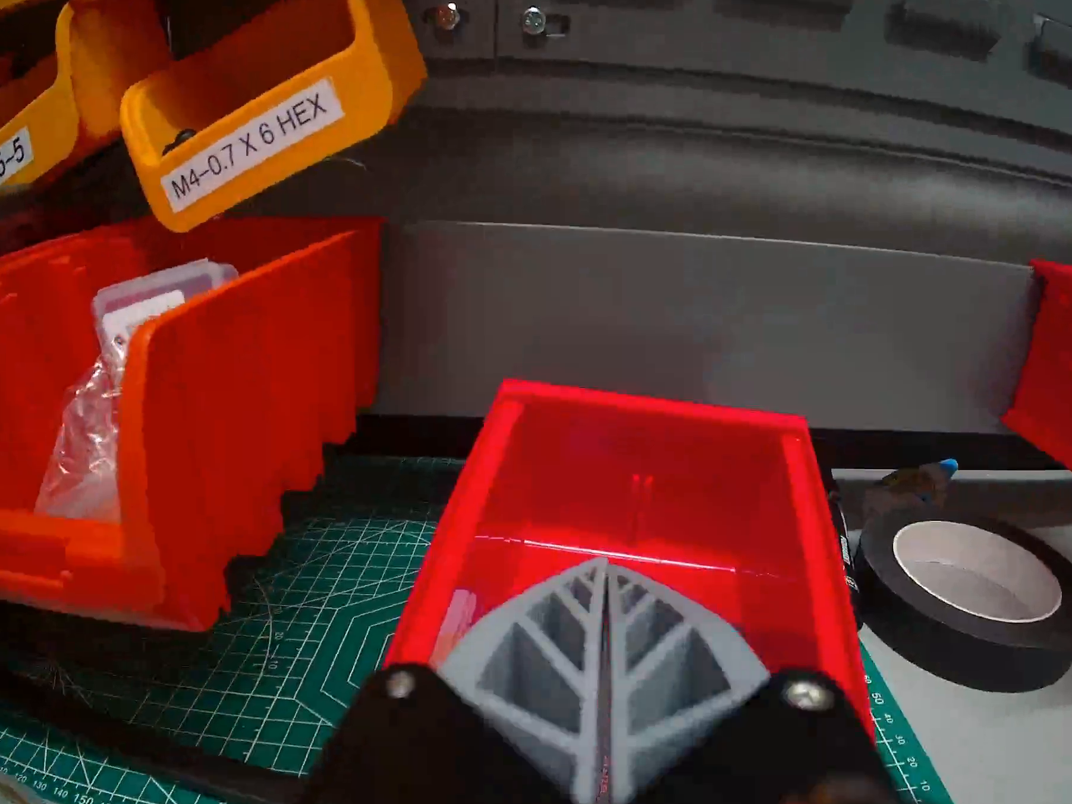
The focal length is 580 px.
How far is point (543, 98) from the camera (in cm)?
23.0
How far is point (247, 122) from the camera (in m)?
0.154
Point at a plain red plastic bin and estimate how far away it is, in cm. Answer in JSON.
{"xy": [705, 497], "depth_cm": 21.2}
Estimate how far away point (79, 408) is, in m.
0.145
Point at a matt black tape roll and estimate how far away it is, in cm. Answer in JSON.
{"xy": [1006, 632], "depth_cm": 21.1}
